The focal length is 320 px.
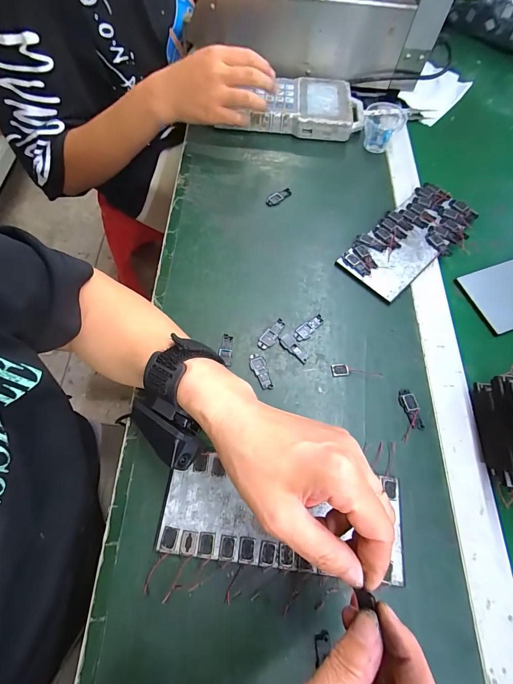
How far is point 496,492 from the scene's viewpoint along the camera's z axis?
296 millimetres

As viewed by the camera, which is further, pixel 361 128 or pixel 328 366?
pixel 361 128

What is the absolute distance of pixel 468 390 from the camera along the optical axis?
33.7cm

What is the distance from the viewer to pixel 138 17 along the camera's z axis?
52.7 centimetres

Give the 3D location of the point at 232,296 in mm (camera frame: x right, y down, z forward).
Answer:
(-28, -53, 375)

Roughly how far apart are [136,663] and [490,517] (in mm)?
311

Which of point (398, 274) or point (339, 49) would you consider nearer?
point (398, 274)

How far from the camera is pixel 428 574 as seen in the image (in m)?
0.268

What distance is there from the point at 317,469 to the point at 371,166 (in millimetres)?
477

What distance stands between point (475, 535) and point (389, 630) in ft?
0.540

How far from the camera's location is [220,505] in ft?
0.916

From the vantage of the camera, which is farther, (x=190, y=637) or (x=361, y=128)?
(x=361, y=128)

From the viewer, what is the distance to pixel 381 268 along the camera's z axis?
1.262 ft

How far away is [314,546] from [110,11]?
0.730m

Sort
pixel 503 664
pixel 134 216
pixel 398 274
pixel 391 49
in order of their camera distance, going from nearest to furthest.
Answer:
pixel 503 664, pixel 398 274, pixel 391 49, pixel 134 216

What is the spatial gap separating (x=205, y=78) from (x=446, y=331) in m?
0.406

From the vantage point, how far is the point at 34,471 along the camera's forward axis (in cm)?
26.9

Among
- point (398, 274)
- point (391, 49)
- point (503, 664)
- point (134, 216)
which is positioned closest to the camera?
point (503, 664)

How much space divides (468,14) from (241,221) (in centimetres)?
63.6

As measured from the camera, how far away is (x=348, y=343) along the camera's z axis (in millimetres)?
355

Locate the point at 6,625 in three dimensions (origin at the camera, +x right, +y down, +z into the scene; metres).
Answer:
(-0.187, 0.213, 0.243)

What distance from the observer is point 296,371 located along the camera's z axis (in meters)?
0.339

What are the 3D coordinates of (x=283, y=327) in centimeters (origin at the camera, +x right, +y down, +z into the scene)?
(3.0, -1.5, 35.6)
